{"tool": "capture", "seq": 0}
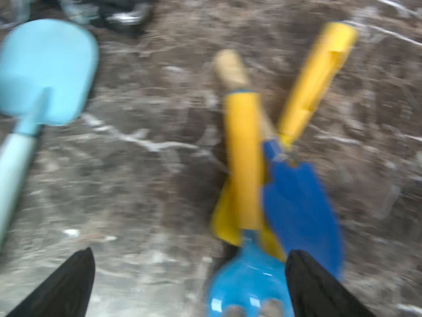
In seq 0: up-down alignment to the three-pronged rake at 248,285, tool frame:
Down 9.1 cm
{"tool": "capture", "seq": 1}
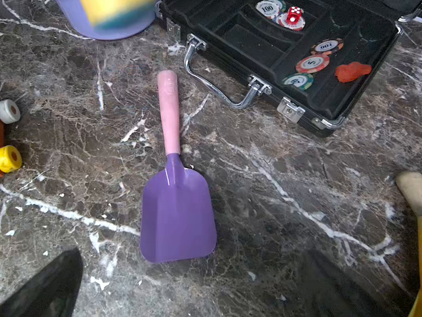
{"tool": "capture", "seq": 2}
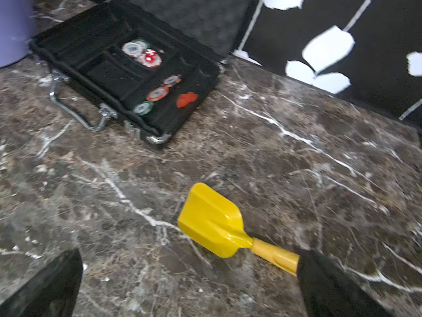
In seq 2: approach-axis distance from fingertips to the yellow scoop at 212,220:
15.1 cm
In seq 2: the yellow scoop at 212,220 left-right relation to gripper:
Right
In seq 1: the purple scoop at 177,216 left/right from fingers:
Left 1.1 cm
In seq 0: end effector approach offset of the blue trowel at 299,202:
8.5 cm
